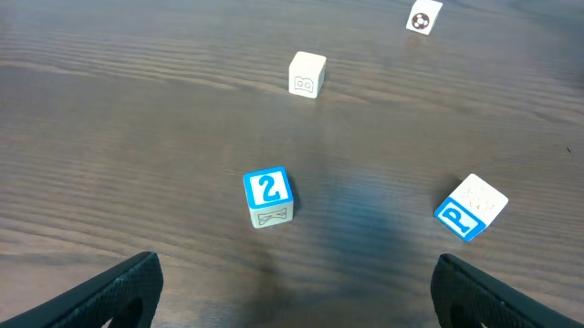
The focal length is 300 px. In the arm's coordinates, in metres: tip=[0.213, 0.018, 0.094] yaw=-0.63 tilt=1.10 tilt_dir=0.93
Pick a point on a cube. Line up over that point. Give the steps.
Cube: pixel (473, 205)
Where the gripper would land: (286, 325)
Error right in the picture ≈ 0.125 m
Error up in the picture ≈ 0.069 m
Picture right, in the arm's axes = (cos(yaw), sin(yaw)) = (cos(-0.63), sin(-0.63)) = (0.808, -0.589)
Picture up, in the arm's axes = (-sin(yaw), cos(yaw)) = (0.589, 0.808)
Move = error right × picture right + error up × picture up = 0.125 × (0.808, -0.589) + 0.069 × (0.589, 0.808) = (0.142, -0.018) m
Target = tip + move = (0.213, 0.018) + (0.142, -0.018) = (0.355, 0.000) m
Length of the move = √(0.142² + (-0.018)²) = 0.143 m
Already lined up (within 0.02 m)? 0.143 ≥ 0.02, so no
